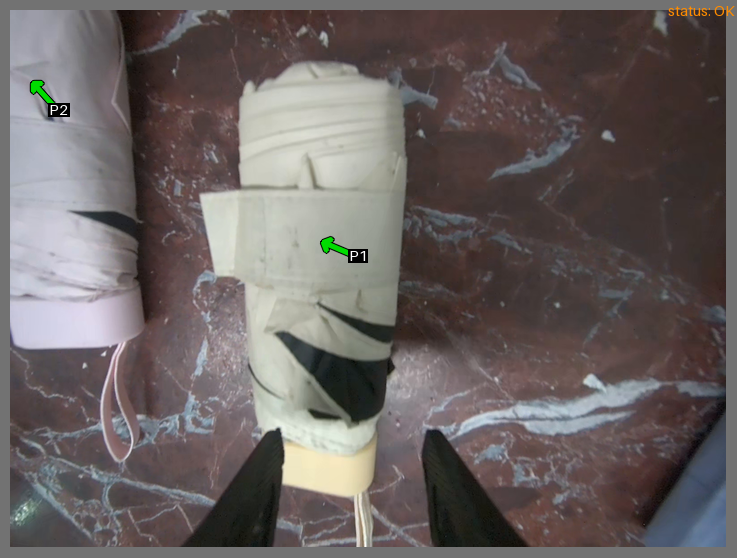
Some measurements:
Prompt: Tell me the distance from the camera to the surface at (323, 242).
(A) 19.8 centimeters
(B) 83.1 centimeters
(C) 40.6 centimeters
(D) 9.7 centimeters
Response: (D)

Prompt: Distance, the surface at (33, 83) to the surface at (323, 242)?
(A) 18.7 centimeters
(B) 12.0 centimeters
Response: (B)

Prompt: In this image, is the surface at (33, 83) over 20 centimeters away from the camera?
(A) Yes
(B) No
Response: (B)

